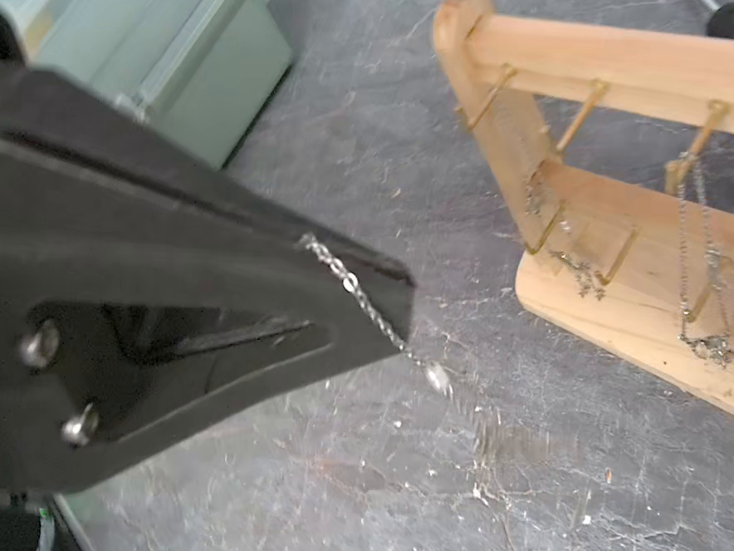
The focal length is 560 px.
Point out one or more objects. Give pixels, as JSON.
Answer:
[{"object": "necklace", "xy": [354, 291]}]

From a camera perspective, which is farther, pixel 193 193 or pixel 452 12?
pixel 452 12

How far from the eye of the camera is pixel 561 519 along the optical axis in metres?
0.300

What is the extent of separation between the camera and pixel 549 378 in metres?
0.340

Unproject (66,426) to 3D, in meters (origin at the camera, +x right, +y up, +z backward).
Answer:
(-0.054, -0.026, -0.104)

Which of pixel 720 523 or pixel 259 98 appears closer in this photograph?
pixel 720 523

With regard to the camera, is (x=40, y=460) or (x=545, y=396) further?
(x=545, y=396)

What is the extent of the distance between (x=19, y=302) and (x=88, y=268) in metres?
0.011

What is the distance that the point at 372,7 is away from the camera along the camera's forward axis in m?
0.635

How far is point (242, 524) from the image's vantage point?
0.410m

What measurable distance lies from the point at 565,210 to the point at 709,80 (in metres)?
0.122

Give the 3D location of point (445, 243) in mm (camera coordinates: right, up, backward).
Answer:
(62, 23, -431)

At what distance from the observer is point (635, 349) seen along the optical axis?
31.4cm

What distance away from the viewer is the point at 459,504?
333mm

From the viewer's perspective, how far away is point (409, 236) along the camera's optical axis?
45.3cm

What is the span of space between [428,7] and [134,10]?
11.22 inches

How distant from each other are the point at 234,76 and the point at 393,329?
567 millimetres

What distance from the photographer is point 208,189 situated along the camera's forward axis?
100 mm
